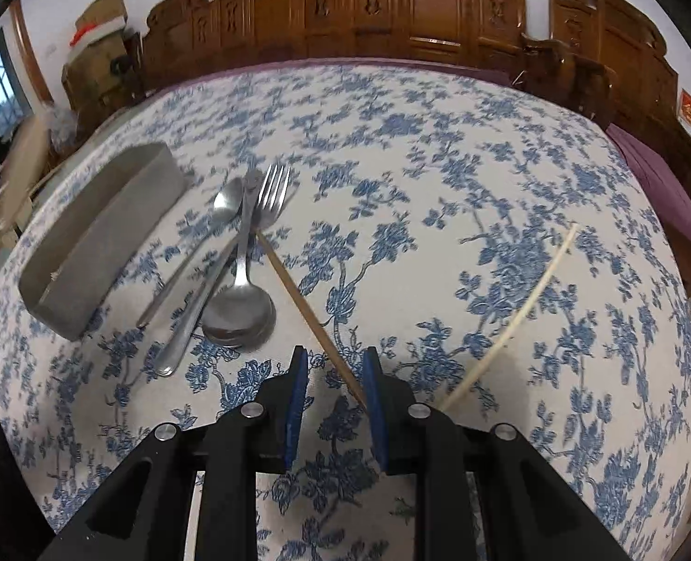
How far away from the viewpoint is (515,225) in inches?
7.48

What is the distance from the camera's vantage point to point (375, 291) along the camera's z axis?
168mm

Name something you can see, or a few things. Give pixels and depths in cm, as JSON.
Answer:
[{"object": "metal fork", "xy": [272, 196], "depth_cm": 22.4}, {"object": "table", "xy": [430, 159], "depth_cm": 24.1}, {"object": "brown chopstick", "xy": [311, 321], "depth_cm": 16.0}, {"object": "pale chopstick", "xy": [525, 309], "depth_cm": 14.8}]

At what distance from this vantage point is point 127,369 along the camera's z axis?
5.85 inches

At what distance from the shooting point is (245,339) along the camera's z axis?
144 mm

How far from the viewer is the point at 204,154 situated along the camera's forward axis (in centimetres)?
29.4

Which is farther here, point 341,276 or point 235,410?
point 341,276

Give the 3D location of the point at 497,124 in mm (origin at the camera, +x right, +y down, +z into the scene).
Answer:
(195, -199, 288)

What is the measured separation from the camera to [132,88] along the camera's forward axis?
1139mm

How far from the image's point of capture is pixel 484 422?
0.120 metres

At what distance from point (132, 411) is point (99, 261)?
130 mm

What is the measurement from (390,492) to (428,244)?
0.150 m

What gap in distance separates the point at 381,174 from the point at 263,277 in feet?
0.434

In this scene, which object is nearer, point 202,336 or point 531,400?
point 531,400

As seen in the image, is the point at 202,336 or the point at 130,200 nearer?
the point at 202,336

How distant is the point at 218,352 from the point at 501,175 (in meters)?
0.269

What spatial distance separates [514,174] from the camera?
0.226 metres

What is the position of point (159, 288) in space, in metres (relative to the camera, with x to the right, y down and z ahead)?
(-0.141, 0.005, 0.185)
